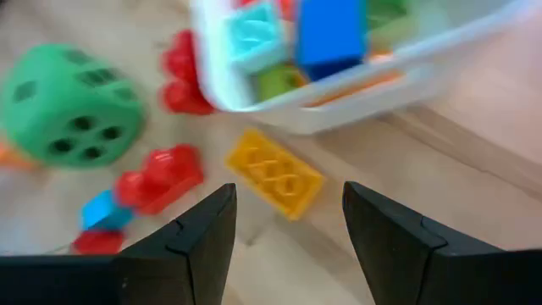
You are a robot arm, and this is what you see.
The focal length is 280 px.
| the yellow block @ (275, 173) offset from the fingertips along pointing direction | 65 millimetres. |
| the yellow block @ (275, 173) left-right offset from the gripper axis | 7 millimetres left. |
